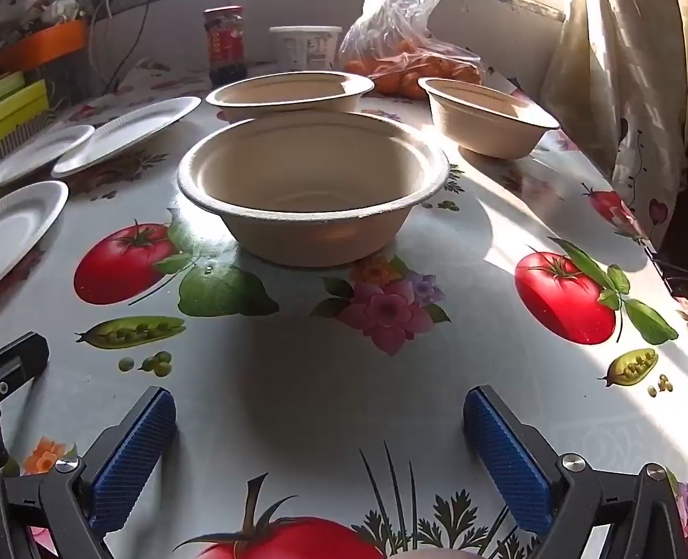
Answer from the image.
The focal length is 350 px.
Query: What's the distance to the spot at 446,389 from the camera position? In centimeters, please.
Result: The spot at 446,389 sits about 12.2cm away.
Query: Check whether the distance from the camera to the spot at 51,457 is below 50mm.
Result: No
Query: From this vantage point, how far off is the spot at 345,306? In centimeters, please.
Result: Roughly 15.1cm.
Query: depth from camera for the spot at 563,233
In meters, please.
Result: It's about 0.204m away.
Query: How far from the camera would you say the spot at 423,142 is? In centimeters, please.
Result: Somewhere near 17.5cm.
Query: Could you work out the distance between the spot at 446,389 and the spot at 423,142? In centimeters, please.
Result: I get 12.7cm.
